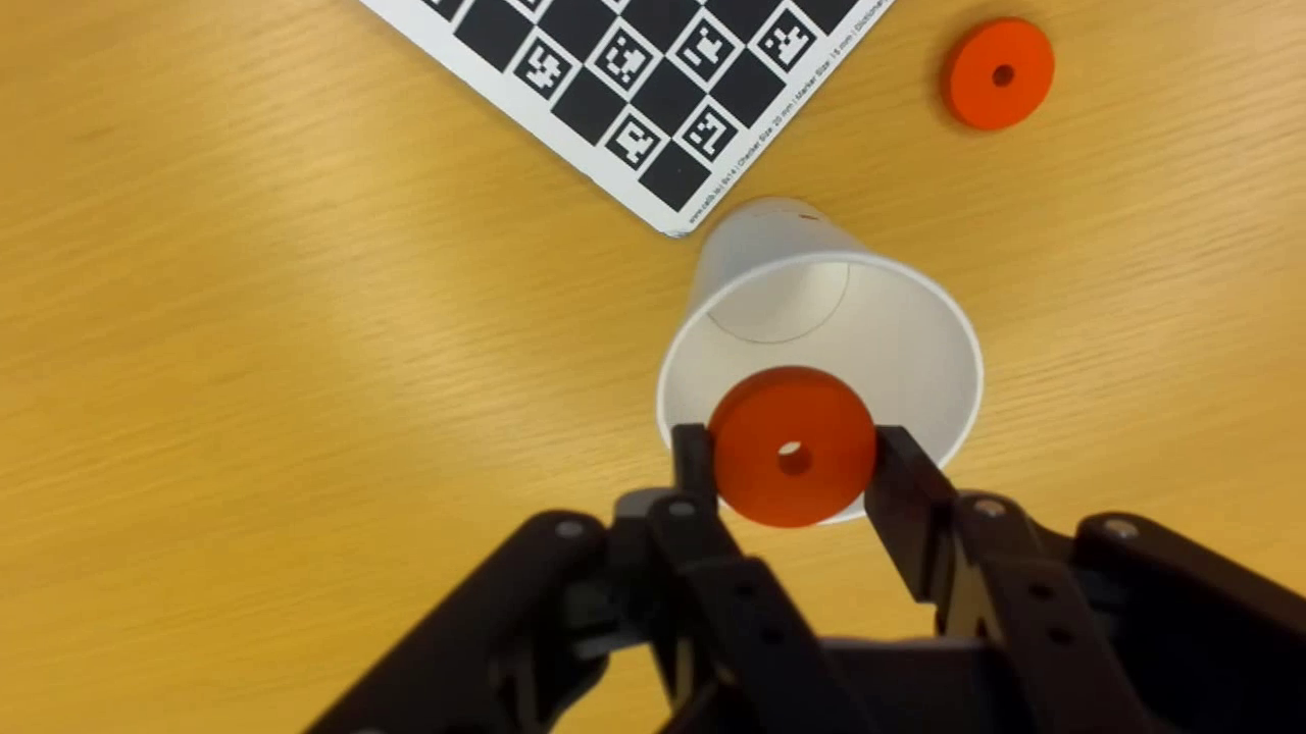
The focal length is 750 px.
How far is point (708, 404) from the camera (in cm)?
25.5
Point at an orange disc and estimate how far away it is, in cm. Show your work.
Position in the image: (791, 426)
Opposite edges: (785, 367), (803, 525)
Apparent size = sqrt((803 - 785)**2 + (525 - 367)**2) = 159 px
Actual size ~ 3.7 cm
Depth = focal length * actual size / apparent size = 750 * 3.7 / 159 = 17.5 cm
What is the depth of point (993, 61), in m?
0.259
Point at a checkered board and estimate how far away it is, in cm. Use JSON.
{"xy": [655, 85], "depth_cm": 26.4}
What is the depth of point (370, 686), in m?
0.087
